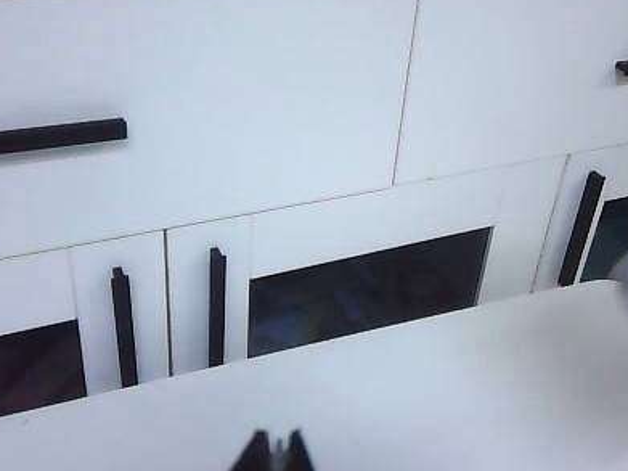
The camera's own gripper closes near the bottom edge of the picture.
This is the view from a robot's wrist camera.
Left or right of the gripper: the handle seen at (53, 137)? Answer in JSON. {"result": "left"}
What's the approach distance from the fingertips to the handle seen at (53, 137) (centimetres)? Answer in JSON. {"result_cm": 36}
